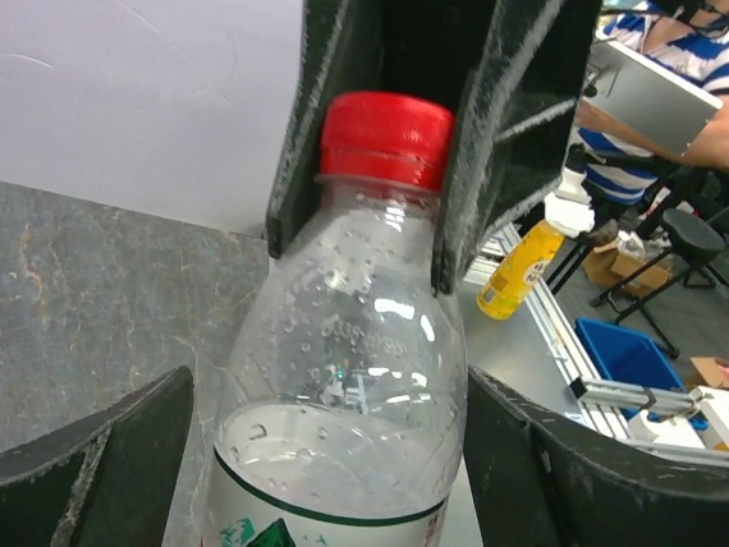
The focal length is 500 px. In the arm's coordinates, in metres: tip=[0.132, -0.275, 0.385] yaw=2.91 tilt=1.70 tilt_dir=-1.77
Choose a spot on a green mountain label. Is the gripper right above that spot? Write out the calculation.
Green mountain label: pixel (320, 523)
Going straight down, the gripper lands at: (321, 370)
Offset right in the picture ≈ -0.004 m
Offset up in the picture ≈ -0.052 m
Picture right, in the arm's axes = (cos(yaw), sin(yaw)) = (cos(2.91), sin(2.91)) = (-0.973, 0.230)
Picture up, in the arm's axes = (-sin(yaw), cos(yaw)) = (-0.230, -0.973)
Move = offset right * picture right + offset up * picture up = -0.004 * (-0.973, 0.230) + (-0.052) * (-0.230, -0.973) = (0.016, 0.050) m
New position = tip + move = (0.132, -0.275) + (0.016, 0.050) = (0.148, -0.225) m
Length of the move = sqrt(0.016^2 + 0.050^2) = 0.052 m
Lined up (within 0.02 m)? 0.052 >= 0.02, so no
